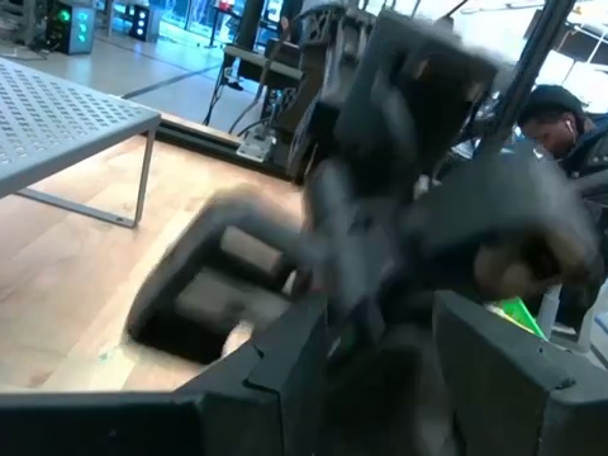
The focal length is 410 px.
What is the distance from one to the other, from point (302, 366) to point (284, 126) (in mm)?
714

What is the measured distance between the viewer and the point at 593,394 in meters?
0.053

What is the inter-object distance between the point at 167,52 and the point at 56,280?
5.195 meters

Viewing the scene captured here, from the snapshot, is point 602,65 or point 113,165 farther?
point 602,65

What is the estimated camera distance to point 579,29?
3856 mm

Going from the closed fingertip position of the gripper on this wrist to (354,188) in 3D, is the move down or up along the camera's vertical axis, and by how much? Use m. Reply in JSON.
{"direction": "up", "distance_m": 0.039}

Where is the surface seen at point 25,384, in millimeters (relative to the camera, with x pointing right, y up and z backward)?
(-181, -102, -284)

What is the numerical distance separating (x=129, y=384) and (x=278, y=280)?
0.781 feet

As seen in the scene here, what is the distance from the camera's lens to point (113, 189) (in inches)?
21.69

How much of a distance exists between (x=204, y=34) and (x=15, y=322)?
206.71 inches

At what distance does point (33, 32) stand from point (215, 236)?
4758 mm

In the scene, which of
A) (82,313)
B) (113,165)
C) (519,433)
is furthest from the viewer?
(113,165)

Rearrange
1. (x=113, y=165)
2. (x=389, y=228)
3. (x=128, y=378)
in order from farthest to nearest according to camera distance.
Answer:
(x=113, y=165) > (x=128, y=378) > (x=389, y=228)

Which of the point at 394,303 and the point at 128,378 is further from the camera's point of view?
the point at 128,378

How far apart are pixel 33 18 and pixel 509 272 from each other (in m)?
4.786

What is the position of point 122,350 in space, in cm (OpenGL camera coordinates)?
(-13.9, -9.5, -33.0)

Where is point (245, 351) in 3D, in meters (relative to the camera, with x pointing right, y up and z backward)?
(-0.010, -0.021, -0.072)

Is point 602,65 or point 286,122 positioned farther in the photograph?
point 602,65

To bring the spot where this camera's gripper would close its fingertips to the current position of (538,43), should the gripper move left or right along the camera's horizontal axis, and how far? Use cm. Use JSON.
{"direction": "right", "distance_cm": 36.9}

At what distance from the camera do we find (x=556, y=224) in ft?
0.397

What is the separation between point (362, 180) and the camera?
194 millimetres

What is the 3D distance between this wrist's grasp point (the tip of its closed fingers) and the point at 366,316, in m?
0.024

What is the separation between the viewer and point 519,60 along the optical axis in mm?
667

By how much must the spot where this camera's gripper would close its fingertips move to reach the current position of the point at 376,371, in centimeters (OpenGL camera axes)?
(0.1, -2.3, -1.2)

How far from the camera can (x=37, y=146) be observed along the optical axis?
283 millimetres

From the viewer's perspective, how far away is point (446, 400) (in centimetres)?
12.1

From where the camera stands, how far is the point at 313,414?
85mm
